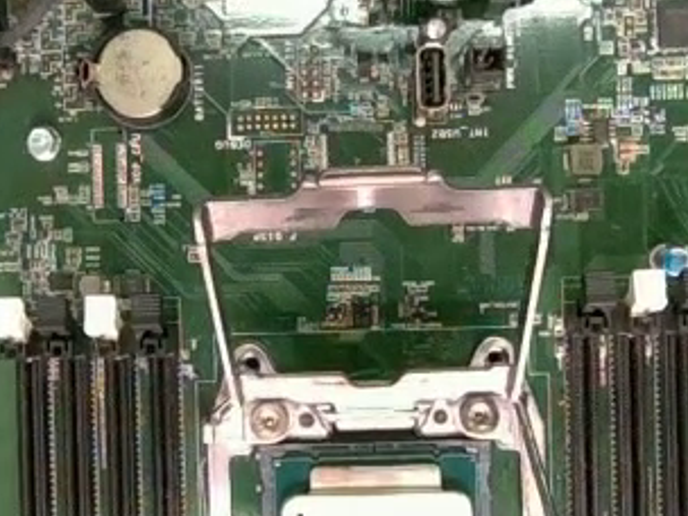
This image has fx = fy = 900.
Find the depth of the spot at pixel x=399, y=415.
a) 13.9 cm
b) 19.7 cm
b

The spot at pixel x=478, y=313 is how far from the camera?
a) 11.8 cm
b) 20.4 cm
b

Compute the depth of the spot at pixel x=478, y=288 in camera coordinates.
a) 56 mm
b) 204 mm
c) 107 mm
b

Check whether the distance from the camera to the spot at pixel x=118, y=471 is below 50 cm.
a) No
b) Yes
b

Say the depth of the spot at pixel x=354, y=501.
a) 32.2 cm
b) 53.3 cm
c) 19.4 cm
c

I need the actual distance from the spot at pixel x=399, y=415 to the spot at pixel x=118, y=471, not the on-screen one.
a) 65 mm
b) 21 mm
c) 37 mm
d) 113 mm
a

